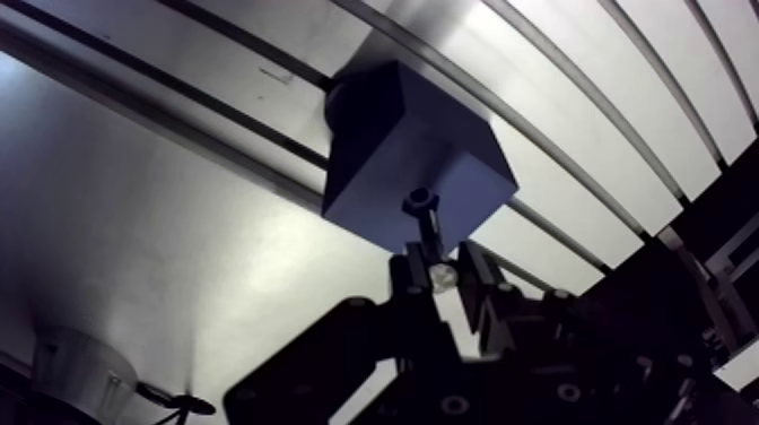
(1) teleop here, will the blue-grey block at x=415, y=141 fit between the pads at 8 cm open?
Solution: No.
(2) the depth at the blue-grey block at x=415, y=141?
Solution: Roughly 19.6 cm.
